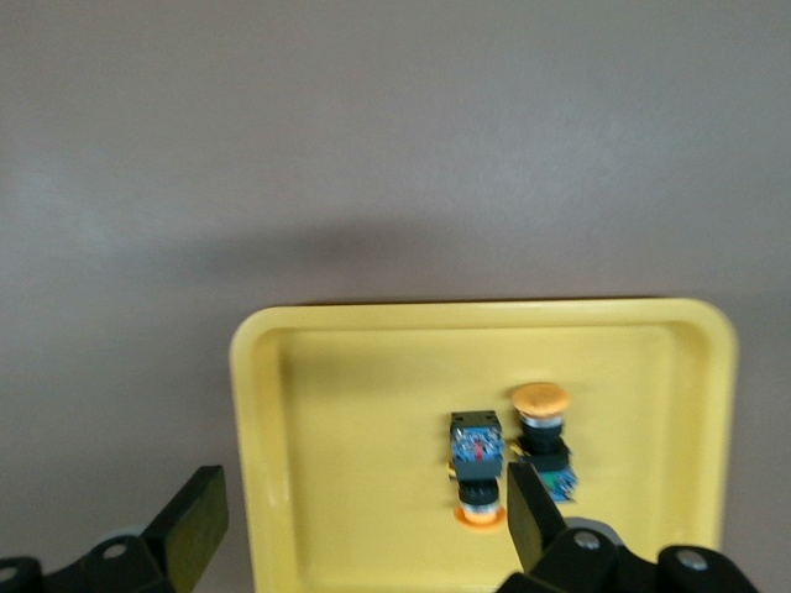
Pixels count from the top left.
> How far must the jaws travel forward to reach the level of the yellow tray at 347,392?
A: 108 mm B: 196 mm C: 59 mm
B
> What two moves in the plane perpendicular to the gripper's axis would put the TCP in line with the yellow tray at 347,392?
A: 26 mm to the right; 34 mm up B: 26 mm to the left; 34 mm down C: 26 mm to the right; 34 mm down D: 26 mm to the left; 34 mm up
B
